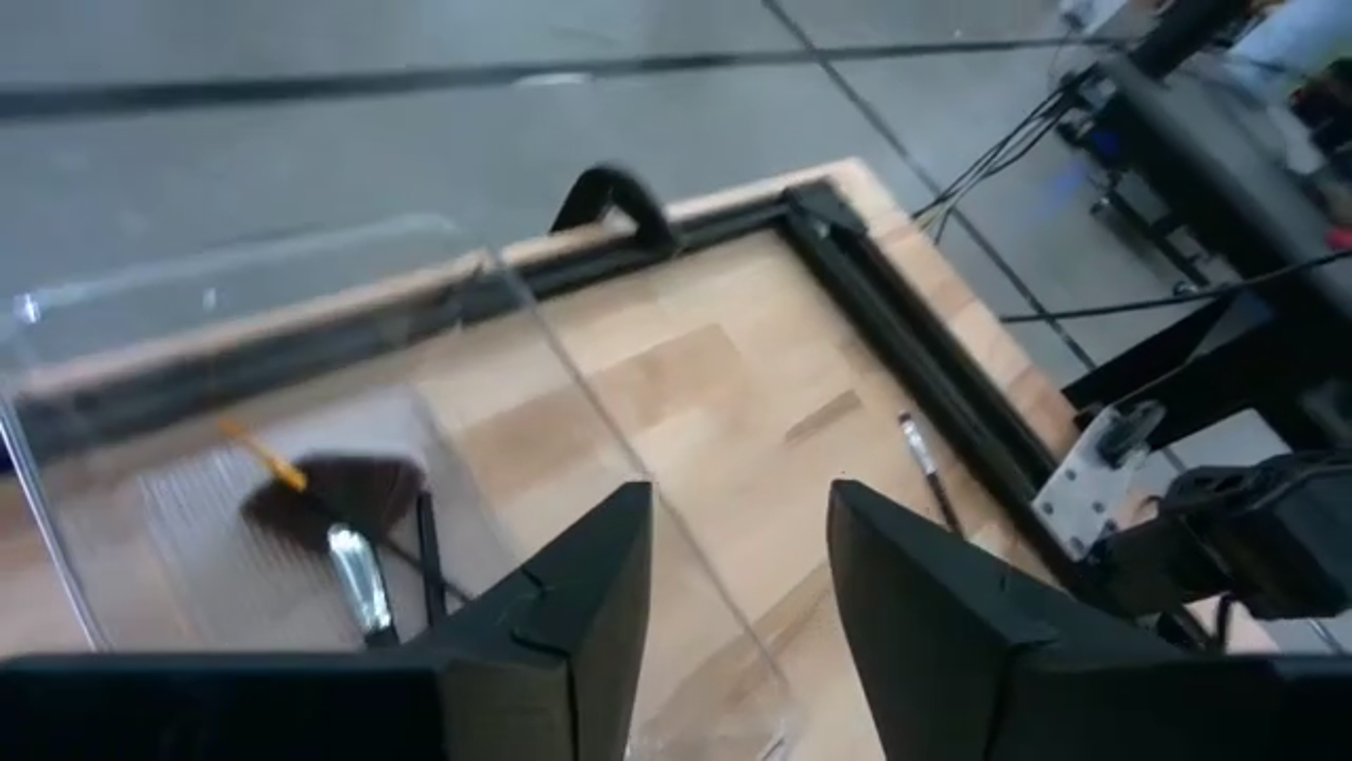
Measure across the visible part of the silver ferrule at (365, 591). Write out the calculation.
Actual size ≈ 4.5 cm
Edge pixels: (341, 525), (379, 628)
Size in pixels = √((379 - 341)² + (628 - 525)²) = 110 px
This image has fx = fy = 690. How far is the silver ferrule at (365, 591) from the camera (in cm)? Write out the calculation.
Depth = focal length · actual size / size in pixels = 690 · 4.5 / 110 = 28.2 cm
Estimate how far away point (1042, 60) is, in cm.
422.5
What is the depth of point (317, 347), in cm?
31.5
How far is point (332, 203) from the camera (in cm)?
141.4
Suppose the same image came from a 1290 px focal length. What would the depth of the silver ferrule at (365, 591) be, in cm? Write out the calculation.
Depth = focal length · actual size / size in pixels = 1290 · 4.5 / 110 = 52.8 cm
